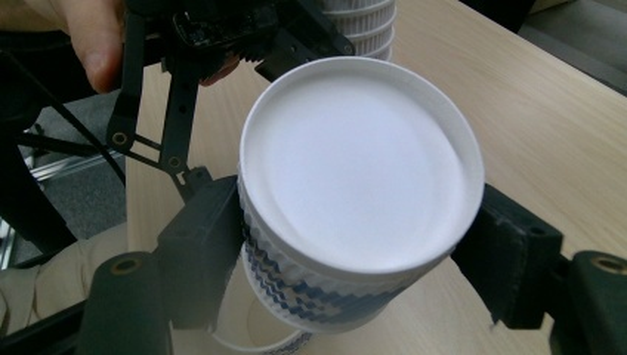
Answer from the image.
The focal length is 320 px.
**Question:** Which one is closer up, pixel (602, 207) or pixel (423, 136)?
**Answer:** pixel (423, 136)

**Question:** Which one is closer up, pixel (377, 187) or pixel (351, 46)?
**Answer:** pixel (377, 187)

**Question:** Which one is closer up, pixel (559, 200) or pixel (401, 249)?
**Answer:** pixel (401, 249)

